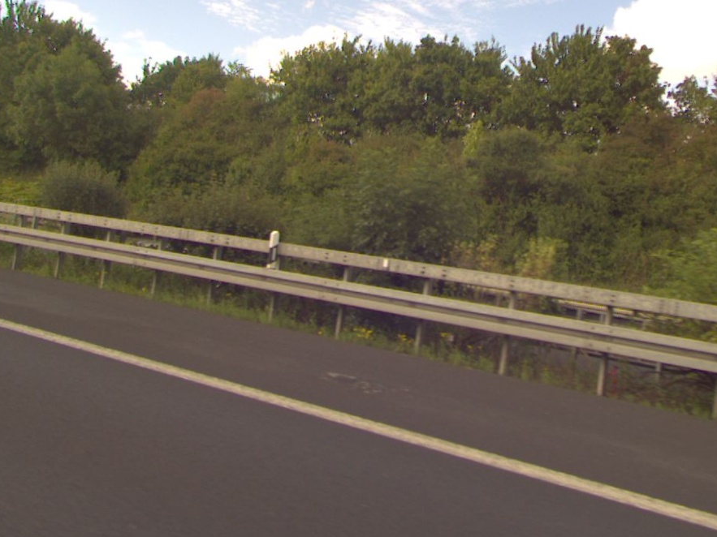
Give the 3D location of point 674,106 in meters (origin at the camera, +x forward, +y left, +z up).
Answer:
(43.88, -17.87, 8.81)

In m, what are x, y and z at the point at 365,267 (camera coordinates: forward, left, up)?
(11.59, -0.12, 0.02)

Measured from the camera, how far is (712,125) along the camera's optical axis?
38.1 meters

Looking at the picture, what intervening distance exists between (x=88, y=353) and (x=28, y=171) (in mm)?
52123

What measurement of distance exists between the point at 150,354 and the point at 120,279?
27.9 ft

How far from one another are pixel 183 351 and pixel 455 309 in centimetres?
364

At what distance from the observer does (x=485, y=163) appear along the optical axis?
3242 cm

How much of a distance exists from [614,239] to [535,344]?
20464 mm

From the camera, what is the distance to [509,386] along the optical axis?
868cm

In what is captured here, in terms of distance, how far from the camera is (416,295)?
1221 centimetres

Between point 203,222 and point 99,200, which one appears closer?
point 203,222

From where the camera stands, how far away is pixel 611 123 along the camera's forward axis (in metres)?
37.7

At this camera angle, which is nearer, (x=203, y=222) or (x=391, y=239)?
(x=391, y=239)

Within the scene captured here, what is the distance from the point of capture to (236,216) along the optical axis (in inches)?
564

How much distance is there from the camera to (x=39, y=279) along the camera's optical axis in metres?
14.0

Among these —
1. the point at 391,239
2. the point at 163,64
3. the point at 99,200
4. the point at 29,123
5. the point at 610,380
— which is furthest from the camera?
the point at 163,64

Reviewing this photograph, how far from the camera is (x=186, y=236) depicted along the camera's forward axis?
13.7 meters

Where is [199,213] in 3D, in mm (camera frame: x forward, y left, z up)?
(14295, 2779, 937)

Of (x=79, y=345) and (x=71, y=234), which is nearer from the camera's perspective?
(x=79, y=345)

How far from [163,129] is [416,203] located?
1583 inches

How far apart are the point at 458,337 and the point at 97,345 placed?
5.18 m

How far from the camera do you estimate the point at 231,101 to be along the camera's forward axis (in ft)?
163

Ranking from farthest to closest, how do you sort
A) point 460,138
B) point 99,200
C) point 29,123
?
point 29,123 > point 460,138 > point 99,200
